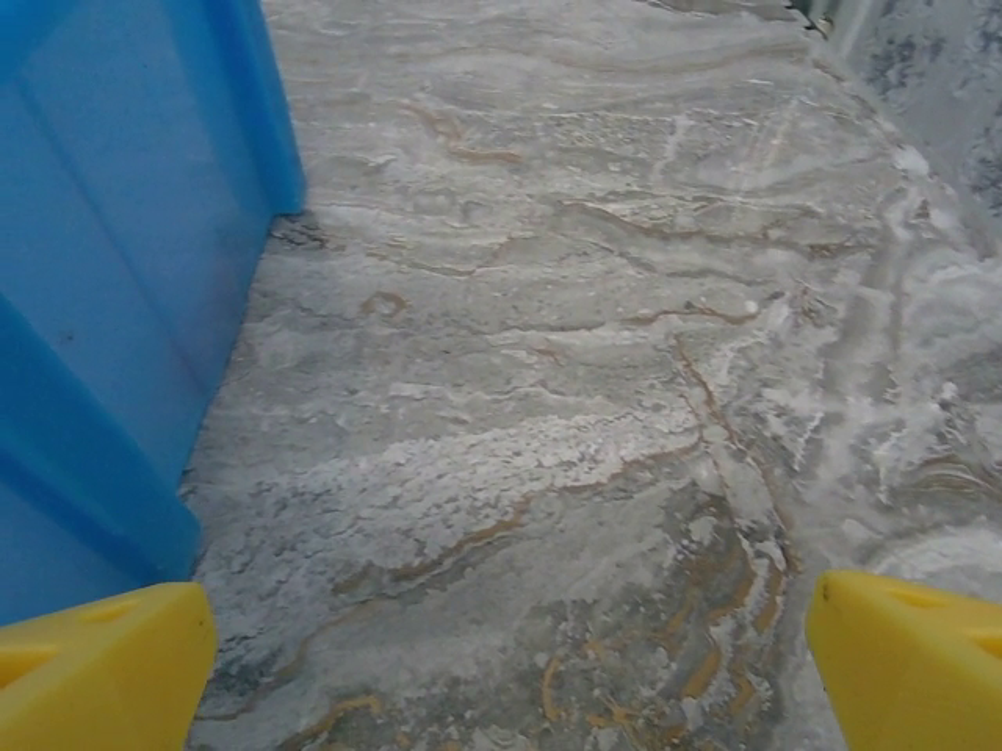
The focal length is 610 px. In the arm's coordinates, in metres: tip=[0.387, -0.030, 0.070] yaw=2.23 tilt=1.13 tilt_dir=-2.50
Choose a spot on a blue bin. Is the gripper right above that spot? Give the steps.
Blue bin: pixel (151, 168)
Spot straight below the gripper: (505, 689)
Error right in the image: about -0.080 m
Error up in the image: about 0.094 m
Image right, in the arm's axes = (cos(yaw), sin(yaw)) = (cos(2.23), sin(2.23)) = (-0.612, 0.790)
Image up, in the arm's axes = (-sin(yaw), cos(yaw)) = (-0.790, -0.612)
Move = error right * image right + error up * image up = -0.080 * (-0.612, 0.790) + 0.094 * (-0.790, -0.612) = (-0.025, -0.121) m
New position = tip + move = (0.387, -0.030) + (-0.025, -0.121) = (0.362, -0.151) m
Length of the move = sqrt((-0.025)^2 + (-0.121)^2) = 0.124 m
Lined up (within 0.02 m)? 0.124 >= 0.02, so no
